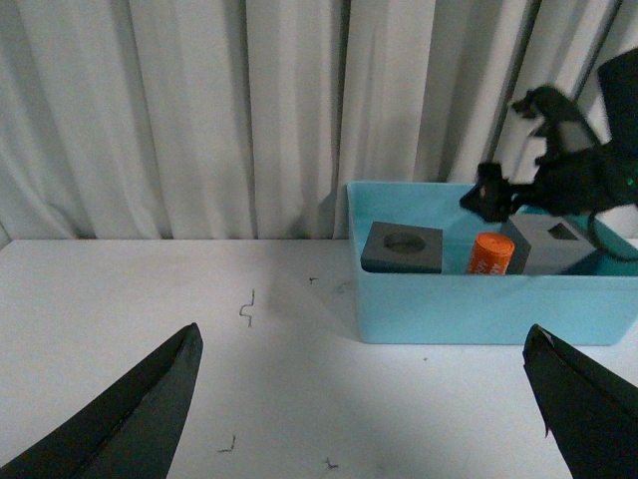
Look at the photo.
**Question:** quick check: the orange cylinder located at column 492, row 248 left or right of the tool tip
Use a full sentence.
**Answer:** The orange cylinder located at column 492, row 248 lies to the gripper's right.

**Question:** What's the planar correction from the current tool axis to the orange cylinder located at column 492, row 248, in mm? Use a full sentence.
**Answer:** The alignment correction needed for the orange cylinder located at column 492, row 248 in the gripper frame is 186 mm to the right and 155 mm down.

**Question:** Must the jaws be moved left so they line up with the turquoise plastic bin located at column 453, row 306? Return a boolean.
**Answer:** false

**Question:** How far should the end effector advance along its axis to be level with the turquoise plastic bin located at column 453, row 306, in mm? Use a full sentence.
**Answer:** Looking down the gripper's axis, the fingertips are behind the turquoise plastic bin located at column 453, row 306 by 250 mm.

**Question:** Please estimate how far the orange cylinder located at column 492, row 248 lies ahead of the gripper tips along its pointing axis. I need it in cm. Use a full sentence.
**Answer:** The approach depth from the fingertips to the orange cylinder located at column 492, row 248 is about 30.3 cm.

